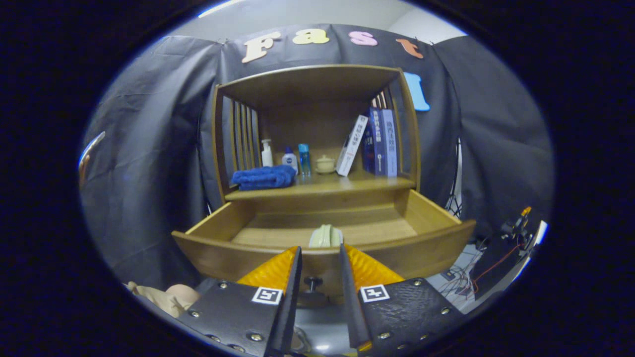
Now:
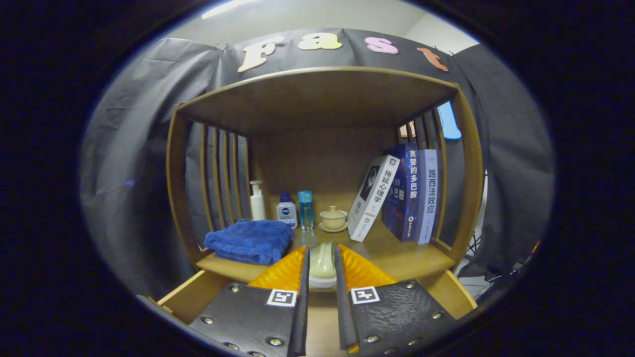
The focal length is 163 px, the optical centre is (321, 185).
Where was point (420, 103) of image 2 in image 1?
[381, 83]
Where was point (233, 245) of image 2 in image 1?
[257, 175]
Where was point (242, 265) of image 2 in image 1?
[261, 191]
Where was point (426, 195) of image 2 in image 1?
[387, 138]
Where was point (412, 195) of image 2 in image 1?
[378, 139]
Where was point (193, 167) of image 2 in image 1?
[209, 139]
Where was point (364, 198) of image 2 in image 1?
[346, 146]
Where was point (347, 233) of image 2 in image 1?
[335, 172]
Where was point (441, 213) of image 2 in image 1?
[400, 152]
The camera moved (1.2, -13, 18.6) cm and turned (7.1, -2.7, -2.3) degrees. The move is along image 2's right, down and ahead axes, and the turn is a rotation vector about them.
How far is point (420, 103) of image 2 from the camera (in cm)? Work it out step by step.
Same point in image 1: (381, 83)
Lens distortion: too large to triangulate
Depth by eye ≈ 28.0 cm
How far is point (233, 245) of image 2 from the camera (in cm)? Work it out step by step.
Same point in image 1: (257, 175)
Lens distortion: too large to triangulate
Depth by eye ≈ 28.0 cm
